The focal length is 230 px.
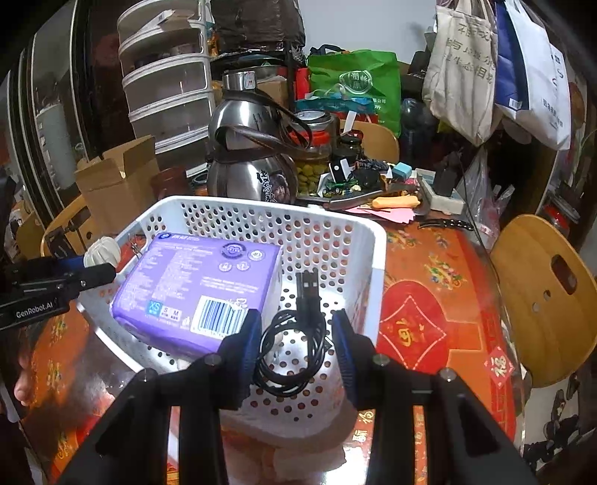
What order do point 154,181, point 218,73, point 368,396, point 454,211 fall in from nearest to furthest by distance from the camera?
point 368,396 → point 154,181 → point 454,211 → point 218,73

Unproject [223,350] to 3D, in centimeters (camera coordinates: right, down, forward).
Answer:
(-3.0, 3.9, 8.5)

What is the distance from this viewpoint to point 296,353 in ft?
0.772

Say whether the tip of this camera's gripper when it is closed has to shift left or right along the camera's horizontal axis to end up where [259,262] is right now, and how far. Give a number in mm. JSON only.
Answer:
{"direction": "left", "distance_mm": 27}

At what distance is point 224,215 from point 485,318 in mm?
405

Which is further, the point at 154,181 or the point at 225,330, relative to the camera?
the point at 154,181

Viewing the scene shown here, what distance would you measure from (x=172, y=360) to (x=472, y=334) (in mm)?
394

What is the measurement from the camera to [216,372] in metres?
0.071

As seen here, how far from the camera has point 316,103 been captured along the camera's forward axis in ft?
2.457

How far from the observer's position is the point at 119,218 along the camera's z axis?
0.404 m

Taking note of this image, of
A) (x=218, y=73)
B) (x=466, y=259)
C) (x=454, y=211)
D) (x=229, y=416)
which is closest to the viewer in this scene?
(x=229, y=416)

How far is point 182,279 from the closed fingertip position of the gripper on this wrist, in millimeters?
85

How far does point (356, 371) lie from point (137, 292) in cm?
15.2

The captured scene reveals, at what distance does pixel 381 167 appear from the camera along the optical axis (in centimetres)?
47.9

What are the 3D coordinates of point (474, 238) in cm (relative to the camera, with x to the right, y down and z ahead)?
(38.3, -3.7, 38.0)

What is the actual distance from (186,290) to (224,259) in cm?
3.6

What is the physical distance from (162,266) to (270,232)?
14.5cm

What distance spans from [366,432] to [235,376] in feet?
0.625

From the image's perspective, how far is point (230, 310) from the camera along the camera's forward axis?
5.30 inches

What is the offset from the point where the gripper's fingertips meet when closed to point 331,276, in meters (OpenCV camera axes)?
(0.043, -0.012, 0.149)

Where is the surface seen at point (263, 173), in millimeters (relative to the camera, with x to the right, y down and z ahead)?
(-47, -123, 321)

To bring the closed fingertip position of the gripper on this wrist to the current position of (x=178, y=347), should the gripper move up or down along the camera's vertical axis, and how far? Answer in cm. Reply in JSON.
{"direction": "down", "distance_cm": 2.3}

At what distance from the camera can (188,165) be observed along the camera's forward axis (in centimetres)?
48.1

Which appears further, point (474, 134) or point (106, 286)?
point (474, 134)

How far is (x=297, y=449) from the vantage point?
0.279 feet

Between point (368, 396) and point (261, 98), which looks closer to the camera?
point (368, 396)

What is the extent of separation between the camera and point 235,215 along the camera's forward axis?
0.902ft
